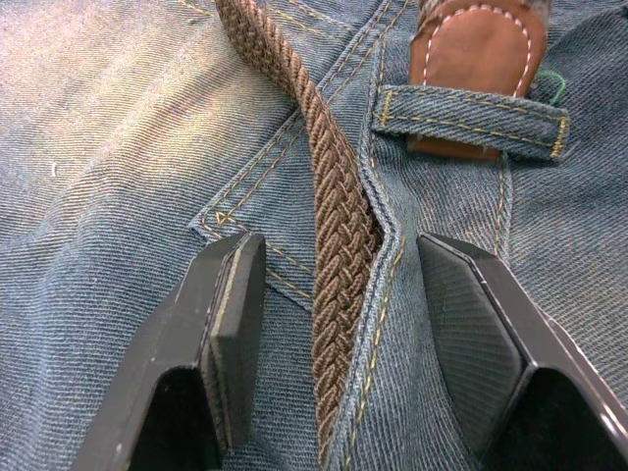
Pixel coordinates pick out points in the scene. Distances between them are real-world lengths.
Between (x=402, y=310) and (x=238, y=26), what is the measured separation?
96 millimetres

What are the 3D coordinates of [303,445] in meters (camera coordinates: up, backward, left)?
(-0.044, -0.080, 0.002)

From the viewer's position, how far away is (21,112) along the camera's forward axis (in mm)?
140

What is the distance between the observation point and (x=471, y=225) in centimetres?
9.9

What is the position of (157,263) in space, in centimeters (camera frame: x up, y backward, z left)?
(-0.7, -9.8, 4.0)

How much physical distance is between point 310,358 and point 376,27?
11.0 centimetres

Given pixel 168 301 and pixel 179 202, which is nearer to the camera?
pixel 168 301

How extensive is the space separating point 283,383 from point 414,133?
0.071m

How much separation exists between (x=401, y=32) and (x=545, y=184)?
0.068 metres

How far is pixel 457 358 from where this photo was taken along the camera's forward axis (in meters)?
0.075

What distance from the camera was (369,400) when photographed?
0.231 ft

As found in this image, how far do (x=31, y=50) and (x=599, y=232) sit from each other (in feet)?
0.691

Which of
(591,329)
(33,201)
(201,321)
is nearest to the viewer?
(201,321)

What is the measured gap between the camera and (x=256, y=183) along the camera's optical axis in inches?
4.24

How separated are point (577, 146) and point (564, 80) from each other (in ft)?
0.063

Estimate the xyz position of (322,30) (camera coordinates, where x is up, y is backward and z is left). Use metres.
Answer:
(0.069, -0.130, -0.003)

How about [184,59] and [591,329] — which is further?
[184,59]

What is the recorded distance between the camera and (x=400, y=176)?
105 mm

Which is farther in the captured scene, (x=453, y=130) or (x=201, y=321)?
(x=453, y=130)

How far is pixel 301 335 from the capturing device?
0.091 metres

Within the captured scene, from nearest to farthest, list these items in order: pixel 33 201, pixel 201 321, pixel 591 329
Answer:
1. pixel 201 321
2. pixel 591 329
3. pixel 33 201

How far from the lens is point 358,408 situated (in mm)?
70

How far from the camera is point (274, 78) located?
0.388 feet
